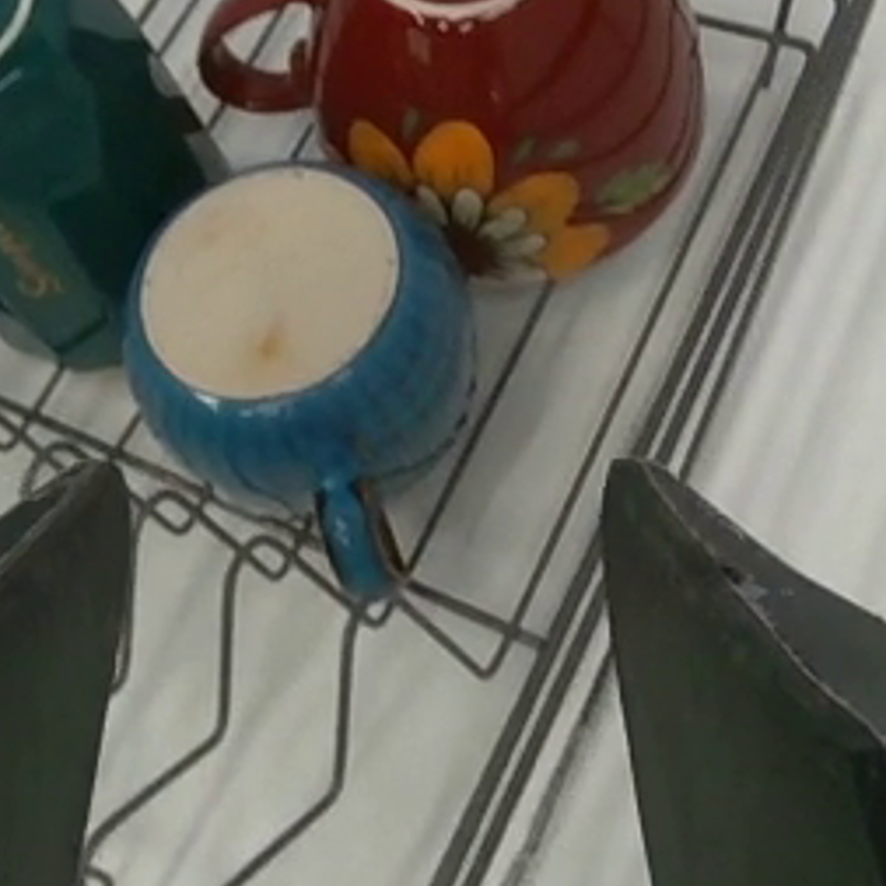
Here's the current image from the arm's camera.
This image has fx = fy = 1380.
Is the dark-blue cup @ 299,334 too wide for the jaws at an opening of 44 millimetres?
Answer:
yes
If the dish rack @ 330,772 stays put, which way does the red patterned cup @ 502,54 go to reach it, right or left?
Answer:
left
Toward the dark-blue cup @ 299,334, does the dish rack @ 330,772 need to move up or down in the image?
Answer:
up
The red patterned cup @ 502,54: which way does the dark-blue cup @ 299,334 have to move to get there, right or left?
Answer:
right
In the picture, is the teal mug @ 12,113 further left or further right than the dark-blue cup @ 299,334?
Answer:
left
Which way does the dish rack @ 330,772 have to go in the picture to reach the teal mug? Up or down?
Answer:
up
